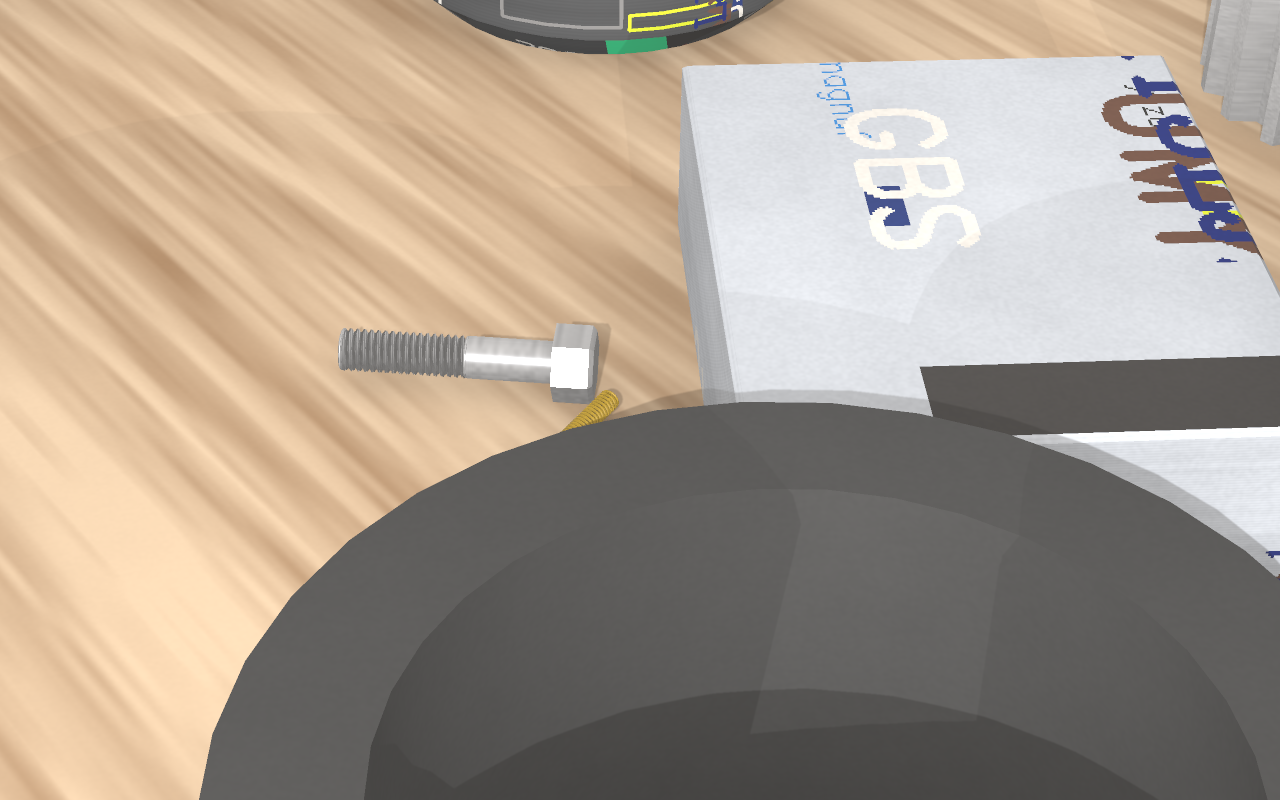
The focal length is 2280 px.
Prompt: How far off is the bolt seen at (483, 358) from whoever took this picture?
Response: Around 30.7 cm.

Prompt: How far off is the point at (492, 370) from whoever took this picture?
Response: Around 30.8 cm.

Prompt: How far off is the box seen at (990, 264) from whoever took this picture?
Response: Around 28.8 cm.

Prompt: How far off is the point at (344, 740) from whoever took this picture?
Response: Around 19.5 cm.

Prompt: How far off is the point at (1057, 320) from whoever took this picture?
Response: Around 27.8 cm.

